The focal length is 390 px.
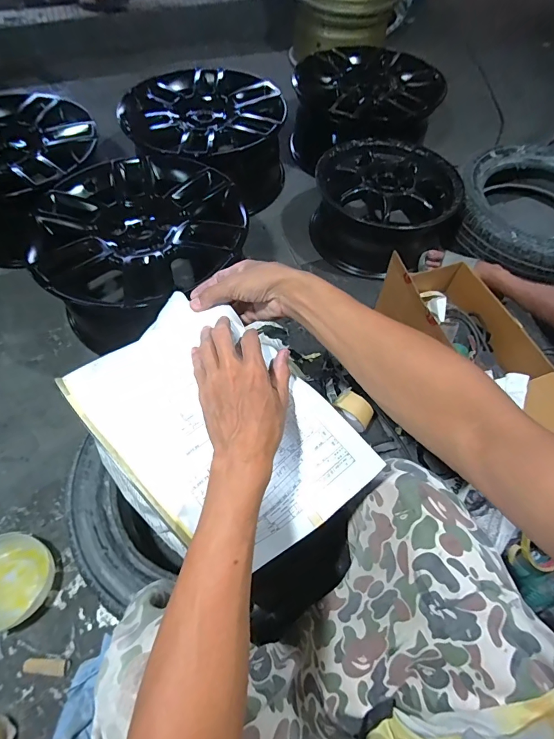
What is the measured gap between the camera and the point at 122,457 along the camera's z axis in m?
0.381

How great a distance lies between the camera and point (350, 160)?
1.160 m

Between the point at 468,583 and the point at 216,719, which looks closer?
the point at 216,719

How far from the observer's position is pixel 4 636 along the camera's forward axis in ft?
2.263

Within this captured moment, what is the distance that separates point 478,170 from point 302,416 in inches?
46.34

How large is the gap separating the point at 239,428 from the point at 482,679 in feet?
1.122

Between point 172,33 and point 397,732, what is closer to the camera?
point 397,732

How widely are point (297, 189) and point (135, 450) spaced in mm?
1219

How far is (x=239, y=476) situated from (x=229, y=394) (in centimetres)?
7.9

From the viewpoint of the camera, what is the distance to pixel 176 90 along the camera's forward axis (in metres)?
1.255

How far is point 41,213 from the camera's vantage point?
0.937 m

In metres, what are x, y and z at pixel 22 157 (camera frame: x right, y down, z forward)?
(-0.706, -0.588, 1.077)

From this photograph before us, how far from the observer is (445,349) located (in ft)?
1.135

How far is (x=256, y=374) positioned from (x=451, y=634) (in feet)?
1.081

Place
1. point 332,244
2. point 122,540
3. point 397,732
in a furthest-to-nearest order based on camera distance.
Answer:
point 332,244, point 122,540, point 397,732

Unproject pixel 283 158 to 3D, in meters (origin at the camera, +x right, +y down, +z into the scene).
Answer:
(0.026, -0.811, 1.491)

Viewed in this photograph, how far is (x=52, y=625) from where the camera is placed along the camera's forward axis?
0.704 metres

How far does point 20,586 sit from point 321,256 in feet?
3.538

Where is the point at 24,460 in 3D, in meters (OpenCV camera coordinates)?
(-0.553, 0.199, 0.848)

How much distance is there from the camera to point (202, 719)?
0.832 feet

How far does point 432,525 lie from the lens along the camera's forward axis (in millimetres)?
427

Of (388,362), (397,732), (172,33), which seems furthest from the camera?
(172,33)
